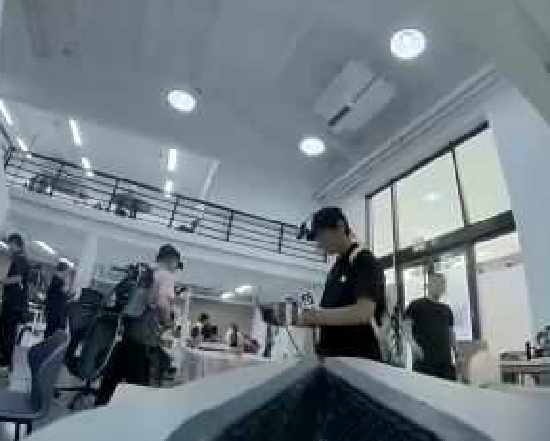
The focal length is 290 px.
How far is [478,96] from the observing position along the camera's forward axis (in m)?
3.724

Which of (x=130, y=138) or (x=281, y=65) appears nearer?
(x=281, y=65)

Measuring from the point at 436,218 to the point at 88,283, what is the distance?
6.374 metres

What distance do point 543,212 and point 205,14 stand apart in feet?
18.858

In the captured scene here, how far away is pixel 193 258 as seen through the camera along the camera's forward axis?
221.10 inches

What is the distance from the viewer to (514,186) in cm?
302.9

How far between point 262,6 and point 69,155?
18.524 ft

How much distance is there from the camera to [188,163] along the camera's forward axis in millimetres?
6484

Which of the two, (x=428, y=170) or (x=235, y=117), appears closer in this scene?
(x=428, y=170)

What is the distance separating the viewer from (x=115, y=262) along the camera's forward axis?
218.80 inches

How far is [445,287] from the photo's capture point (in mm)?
4043

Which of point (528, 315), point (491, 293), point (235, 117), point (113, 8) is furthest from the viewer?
point (235, 117)

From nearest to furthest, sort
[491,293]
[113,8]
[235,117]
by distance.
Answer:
[491,293] < [113,8] < [235,117]

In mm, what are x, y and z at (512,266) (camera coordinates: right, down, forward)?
(3179, 638, 3094)

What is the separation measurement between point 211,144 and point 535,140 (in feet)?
19.592

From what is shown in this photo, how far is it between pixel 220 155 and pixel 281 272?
2924 mm

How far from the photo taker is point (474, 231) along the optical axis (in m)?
3.719

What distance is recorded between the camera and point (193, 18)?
4.248 metres

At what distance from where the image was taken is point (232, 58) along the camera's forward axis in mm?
4832

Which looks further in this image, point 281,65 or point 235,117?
point 235,117

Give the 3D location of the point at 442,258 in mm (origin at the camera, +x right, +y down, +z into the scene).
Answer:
(2741, 645, 4250)

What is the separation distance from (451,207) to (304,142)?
124.99 inches

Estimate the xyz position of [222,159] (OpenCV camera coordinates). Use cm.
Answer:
(-120.3, -138.2, 648.4)
